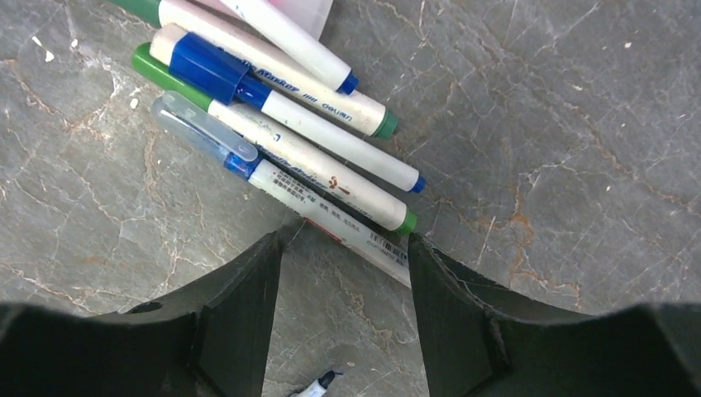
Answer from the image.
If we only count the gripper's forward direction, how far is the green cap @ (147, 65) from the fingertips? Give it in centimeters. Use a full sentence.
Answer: Counting only the direction the gripper points, the green cap @ (147, 65) is ahead of the jaw tips by 3.2 centimeters.
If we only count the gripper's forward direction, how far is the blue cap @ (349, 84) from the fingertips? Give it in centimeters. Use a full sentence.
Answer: Counting only the direction the gripper points, the blue cap @ (349, 84) is ahead of the jaw tips by 3.0 centimeters.
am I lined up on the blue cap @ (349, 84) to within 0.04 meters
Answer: Nope
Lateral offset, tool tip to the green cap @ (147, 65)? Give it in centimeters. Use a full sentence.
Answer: Taken left-right from the claw, the green cap @ (147, 65) is located 6.8 centimeters to the left.
